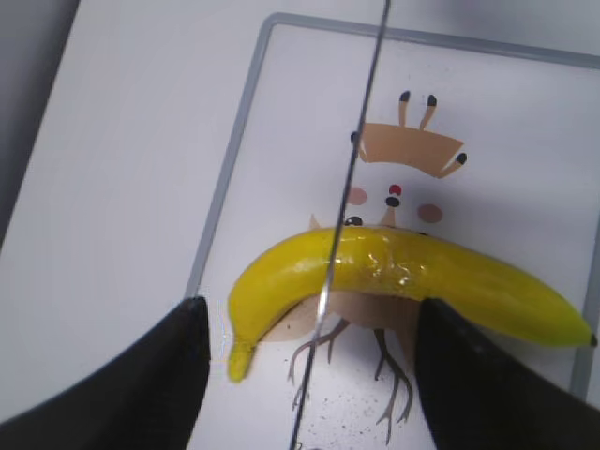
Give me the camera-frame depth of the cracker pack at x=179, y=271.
Not in this picture.

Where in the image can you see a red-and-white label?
No red-and-white label in this image.

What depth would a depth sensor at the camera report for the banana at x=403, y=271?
236 mm.

